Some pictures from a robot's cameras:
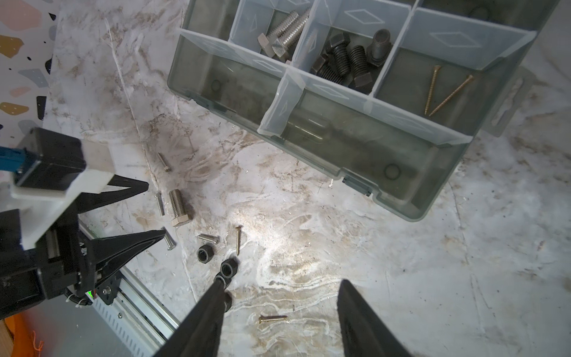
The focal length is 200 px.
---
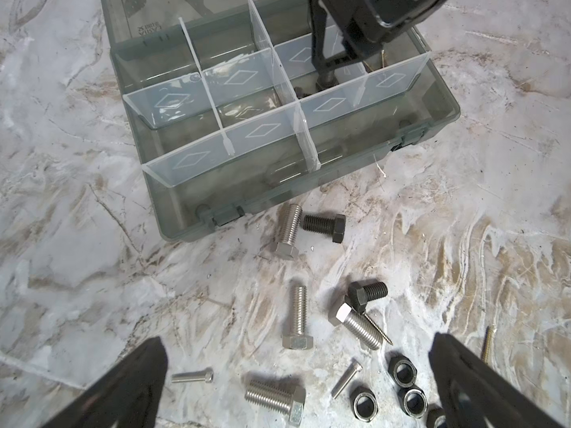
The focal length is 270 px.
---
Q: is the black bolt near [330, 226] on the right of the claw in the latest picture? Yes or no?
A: yes
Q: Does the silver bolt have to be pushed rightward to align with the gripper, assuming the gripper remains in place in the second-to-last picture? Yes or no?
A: yes
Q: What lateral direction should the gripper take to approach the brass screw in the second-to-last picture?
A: right
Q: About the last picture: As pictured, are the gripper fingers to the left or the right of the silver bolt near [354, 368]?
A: left
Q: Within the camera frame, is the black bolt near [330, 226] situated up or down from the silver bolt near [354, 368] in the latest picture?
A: up
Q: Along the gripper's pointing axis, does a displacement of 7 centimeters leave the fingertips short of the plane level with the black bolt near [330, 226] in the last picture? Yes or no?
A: yes
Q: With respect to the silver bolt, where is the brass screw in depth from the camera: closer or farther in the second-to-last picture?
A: closer
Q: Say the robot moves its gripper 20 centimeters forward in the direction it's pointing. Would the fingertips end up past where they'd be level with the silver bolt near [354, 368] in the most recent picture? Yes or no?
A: yes
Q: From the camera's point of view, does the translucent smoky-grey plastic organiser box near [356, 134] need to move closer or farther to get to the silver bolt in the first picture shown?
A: farther
